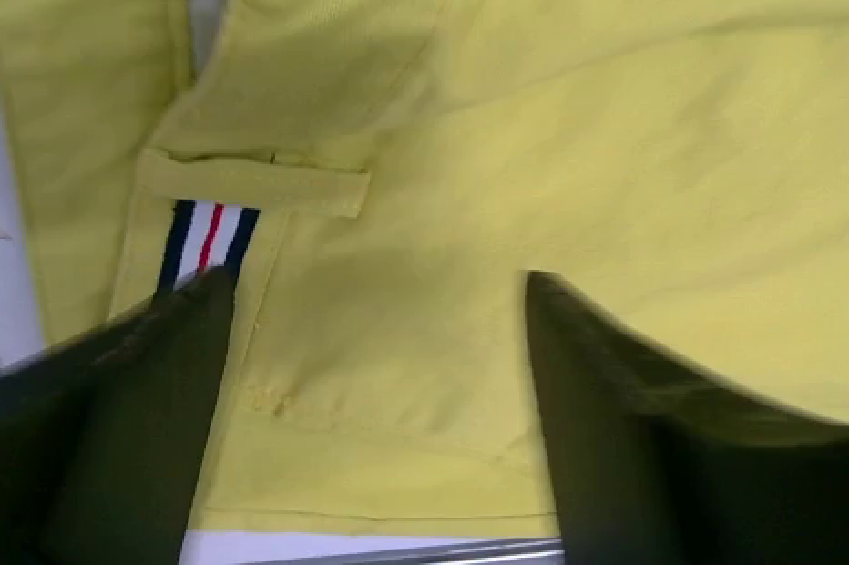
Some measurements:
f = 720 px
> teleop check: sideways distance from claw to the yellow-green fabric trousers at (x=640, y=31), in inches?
2.2 inches right
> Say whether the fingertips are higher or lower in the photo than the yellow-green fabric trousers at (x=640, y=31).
lower
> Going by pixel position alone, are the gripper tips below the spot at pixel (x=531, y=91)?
yes
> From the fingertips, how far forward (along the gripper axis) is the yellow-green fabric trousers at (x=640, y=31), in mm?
42 millimeters
